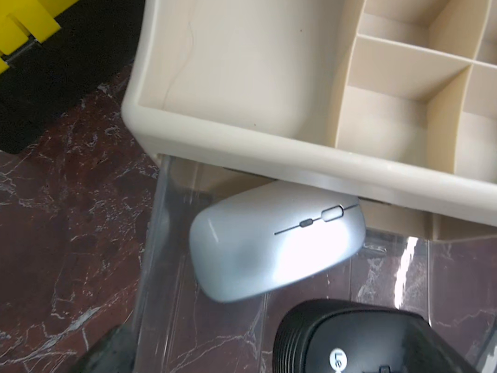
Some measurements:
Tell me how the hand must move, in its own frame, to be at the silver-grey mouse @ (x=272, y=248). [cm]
0.3 right; 3.6 down; 7.7 forward
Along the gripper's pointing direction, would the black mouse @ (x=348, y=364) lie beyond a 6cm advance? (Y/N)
N.
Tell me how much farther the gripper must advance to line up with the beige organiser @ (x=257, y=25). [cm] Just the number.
12.3
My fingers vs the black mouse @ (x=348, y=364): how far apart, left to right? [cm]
4.2 right
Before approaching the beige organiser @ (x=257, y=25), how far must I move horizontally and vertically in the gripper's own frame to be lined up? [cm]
0.6 left; 7.2 up
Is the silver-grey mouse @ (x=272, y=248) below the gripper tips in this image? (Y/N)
N.
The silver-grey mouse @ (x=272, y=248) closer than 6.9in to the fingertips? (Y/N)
Y.
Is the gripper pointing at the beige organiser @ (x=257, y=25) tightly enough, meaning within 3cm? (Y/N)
N.
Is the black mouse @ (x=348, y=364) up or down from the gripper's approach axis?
down
